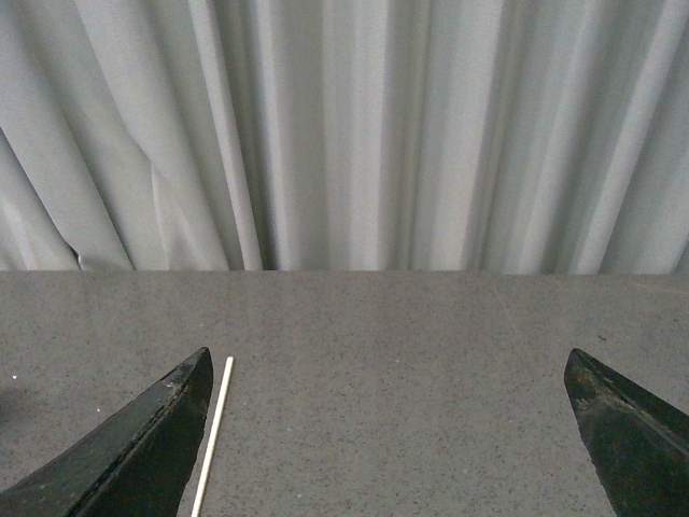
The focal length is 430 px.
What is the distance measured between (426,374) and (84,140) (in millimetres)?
558

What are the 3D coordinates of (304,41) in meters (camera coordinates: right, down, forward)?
(-0.052, -0.286, 0.548)

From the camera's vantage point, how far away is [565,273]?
717 mm

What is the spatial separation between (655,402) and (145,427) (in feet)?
0.300

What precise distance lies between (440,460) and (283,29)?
1.663 feet

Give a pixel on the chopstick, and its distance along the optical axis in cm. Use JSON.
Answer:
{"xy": [212, 435], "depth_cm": 41.2}

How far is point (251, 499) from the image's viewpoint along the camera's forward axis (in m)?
0.362

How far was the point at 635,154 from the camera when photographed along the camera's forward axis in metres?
0.582

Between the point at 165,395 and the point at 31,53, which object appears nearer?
the point at 165,395

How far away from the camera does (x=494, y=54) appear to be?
0.514m

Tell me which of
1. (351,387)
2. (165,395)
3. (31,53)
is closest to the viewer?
(165,395)

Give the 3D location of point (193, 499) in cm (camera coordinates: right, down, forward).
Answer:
(-12.9, 20.1, 36.2)

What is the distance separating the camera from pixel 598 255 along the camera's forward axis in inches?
26.60

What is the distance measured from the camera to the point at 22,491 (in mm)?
59

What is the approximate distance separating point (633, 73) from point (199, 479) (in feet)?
2.240

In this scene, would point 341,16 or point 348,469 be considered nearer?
point 348,469

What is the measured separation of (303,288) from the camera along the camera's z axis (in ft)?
2.108

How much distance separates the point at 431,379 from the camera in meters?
0.480
